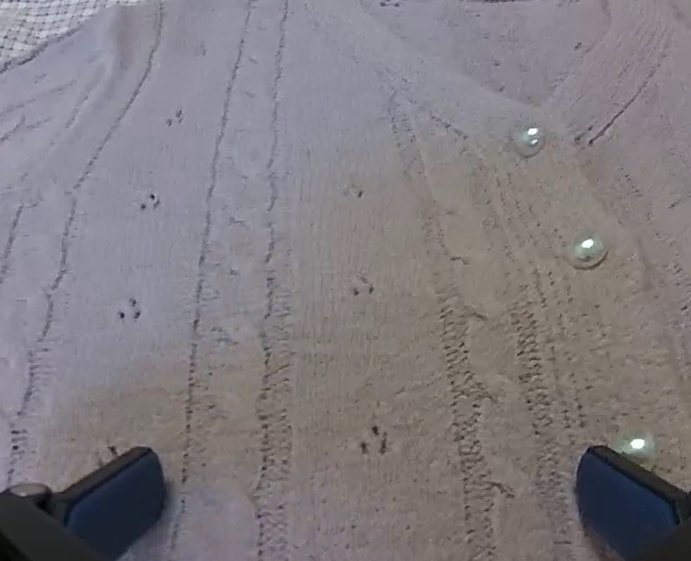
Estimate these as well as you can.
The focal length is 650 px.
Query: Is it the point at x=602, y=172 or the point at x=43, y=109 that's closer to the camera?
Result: In the depth comparison of the point at x=602, y=172 and the point at x=43, y=109, the closer one is the point at x=602, y=172.
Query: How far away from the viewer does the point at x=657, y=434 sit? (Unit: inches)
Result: The point at x=657, y=434 is at a depth of 5.9 inches.
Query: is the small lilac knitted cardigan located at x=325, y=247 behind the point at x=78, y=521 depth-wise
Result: yes
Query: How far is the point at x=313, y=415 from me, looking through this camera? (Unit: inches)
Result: The point at x=313, y=415 sits 6.3 inches from the camera.
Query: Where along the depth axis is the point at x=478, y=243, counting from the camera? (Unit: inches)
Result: Seen from the camera, the point at x=478, y=243 lies at a depth of 7.6 inches.
